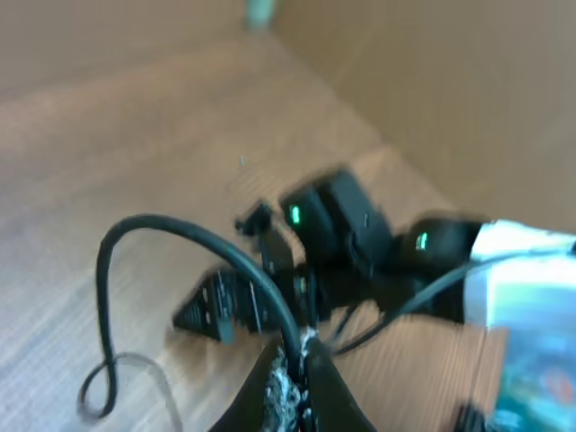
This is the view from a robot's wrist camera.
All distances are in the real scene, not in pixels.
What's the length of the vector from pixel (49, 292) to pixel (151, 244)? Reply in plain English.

The straight-line distance between pixel (49, 292) and pixel (151, 244) is 12.0cm.

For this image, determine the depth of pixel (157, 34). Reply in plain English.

Measured from the camera, pixel (157, 34) is 65.8cm away.

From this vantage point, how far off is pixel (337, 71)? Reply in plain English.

The camera depth at pixel (337, 71) is 82.0cm.

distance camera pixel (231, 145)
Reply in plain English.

The distance between the lens and pixel (231, 145) is 64.5cm.

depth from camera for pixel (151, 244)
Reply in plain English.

From the lens, pixel (151, 244) is about 49.0cm away.

